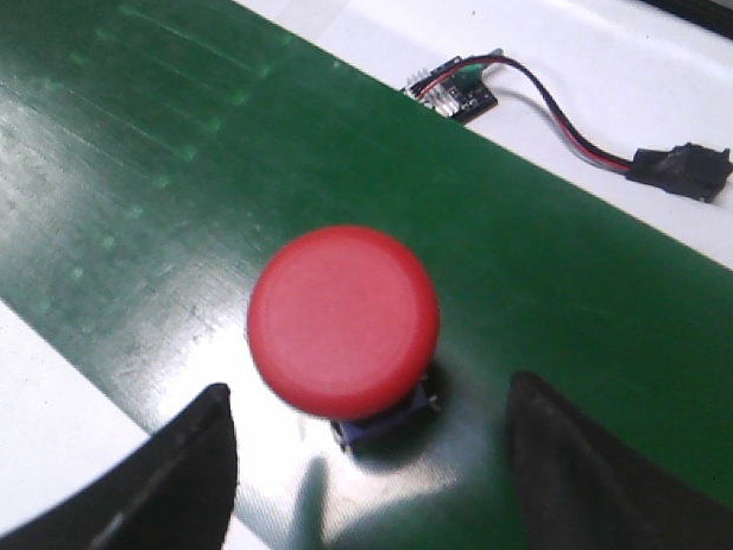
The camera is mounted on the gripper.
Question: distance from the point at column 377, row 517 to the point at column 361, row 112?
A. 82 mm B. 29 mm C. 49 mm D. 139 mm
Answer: D. 139 mm

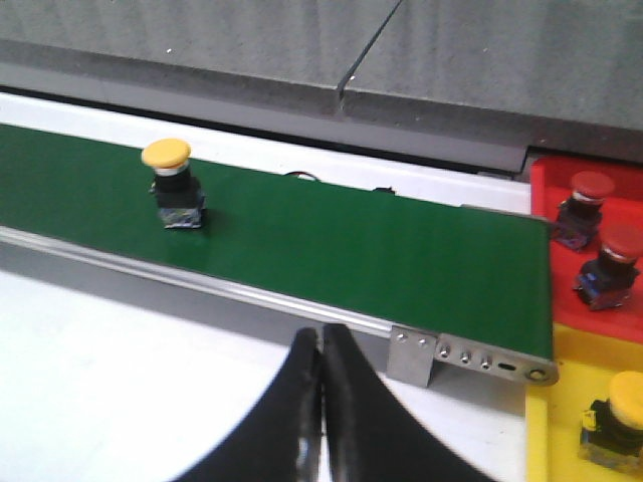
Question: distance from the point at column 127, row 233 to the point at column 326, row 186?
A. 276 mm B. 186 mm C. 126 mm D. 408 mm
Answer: B. 186 mm

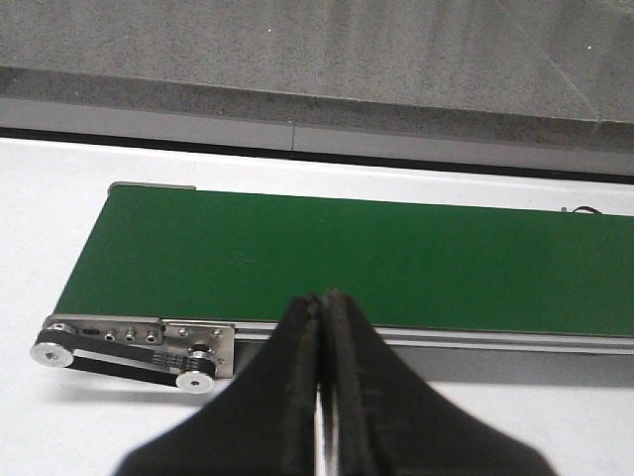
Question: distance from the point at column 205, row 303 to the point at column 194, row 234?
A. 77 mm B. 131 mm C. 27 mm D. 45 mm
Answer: A. 77 mm

